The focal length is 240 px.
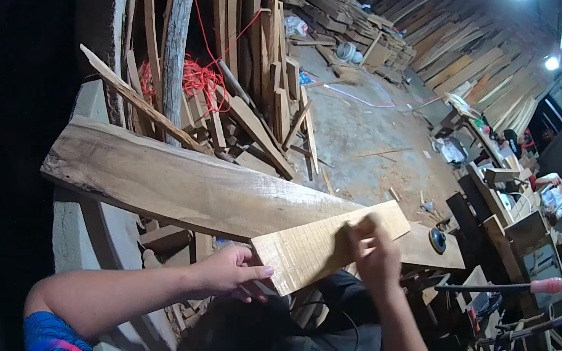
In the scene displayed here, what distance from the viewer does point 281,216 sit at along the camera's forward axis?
430 mm

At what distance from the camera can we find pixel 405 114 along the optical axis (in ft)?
8.67

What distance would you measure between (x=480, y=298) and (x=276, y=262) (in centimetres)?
66.7

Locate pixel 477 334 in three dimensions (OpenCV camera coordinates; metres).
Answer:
(0.564, 0.469, 0.384)

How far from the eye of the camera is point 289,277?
13.52 inches

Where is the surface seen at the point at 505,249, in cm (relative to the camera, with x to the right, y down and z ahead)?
(86.2, 27.4, 56.0)

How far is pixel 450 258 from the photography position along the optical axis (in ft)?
1.98

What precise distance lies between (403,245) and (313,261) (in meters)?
0.32

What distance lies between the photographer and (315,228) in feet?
1.43

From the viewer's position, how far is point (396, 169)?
1910 mm

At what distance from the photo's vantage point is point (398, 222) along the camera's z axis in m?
0.56

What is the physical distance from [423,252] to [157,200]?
670 millimetres

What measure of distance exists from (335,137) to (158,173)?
5.396 ft

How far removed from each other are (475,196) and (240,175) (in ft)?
3.01

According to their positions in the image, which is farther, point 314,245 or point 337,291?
point 337,291

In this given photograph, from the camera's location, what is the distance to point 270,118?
1.51 metres

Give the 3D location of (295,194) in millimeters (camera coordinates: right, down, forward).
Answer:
(30, 39, 480)

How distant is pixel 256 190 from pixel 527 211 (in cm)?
141.9

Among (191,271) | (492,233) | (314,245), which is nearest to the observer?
(191,271)

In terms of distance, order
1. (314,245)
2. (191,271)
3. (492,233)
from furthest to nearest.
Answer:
(492,233), (314,245), (191,271)

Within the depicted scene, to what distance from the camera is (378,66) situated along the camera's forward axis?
2978 millimetres

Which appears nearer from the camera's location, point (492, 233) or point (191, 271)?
point (191, 271)
